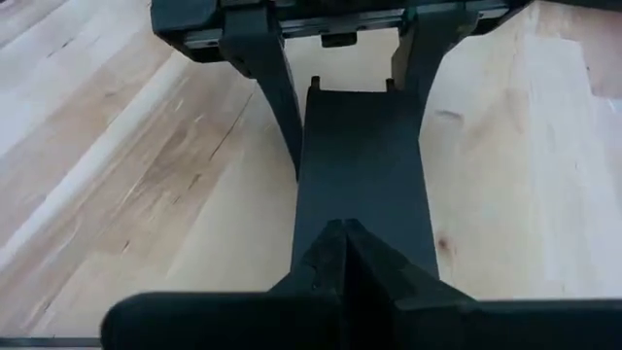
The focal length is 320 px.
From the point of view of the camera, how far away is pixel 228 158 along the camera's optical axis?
18.0 cm

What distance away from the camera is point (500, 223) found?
0.513 feet

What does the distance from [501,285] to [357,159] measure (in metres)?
0.088

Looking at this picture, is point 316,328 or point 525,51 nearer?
point 316,328

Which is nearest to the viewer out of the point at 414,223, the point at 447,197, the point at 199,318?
the point at 199,318

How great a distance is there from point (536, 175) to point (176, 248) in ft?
0.635

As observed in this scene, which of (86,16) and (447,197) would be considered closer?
(447,197)

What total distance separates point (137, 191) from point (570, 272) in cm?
22.0

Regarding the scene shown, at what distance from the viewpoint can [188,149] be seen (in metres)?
0.184

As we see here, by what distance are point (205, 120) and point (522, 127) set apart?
19.5 cm

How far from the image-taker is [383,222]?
0.404 ft

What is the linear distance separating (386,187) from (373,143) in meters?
0.023

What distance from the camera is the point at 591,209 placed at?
16.4 cm

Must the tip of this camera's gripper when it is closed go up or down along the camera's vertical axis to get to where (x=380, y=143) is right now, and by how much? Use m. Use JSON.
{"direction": "up", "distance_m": 0.034}

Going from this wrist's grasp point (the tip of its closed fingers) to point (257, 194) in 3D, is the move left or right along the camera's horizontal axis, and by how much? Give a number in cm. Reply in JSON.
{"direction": "left", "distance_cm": 4.0}

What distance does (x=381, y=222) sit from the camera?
12.3 cm

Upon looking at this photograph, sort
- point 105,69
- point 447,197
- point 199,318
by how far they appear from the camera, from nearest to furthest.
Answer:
point 199,318
point 447,197
point 105,69

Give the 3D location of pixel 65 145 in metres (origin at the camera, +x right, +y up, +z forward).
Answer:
(-0.147, 0.019, 0.184)

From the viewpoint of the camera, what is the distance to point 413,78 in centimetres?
15.2

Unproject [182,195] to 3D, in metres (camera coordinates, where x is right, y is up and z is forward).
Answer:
(-0.069, -0.010, 0.166)

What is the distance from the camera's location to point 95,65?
0.728ft

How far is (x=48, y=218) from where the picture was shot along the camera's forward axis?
159 millimetres

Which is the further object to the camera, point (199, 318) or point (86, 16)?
point (86, 16)

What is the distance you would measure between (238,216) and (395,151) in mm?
84

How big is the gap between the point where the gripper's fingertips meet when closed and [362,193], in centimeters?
2.6

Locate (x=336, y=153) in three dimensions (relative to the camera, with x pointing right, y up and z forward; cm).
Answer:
(1.1, 1.1, 14.1)

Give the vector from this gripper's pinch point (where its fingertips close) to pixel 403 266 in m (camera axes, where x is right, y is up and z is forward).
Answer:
(0.010, -0.002, -0.039)
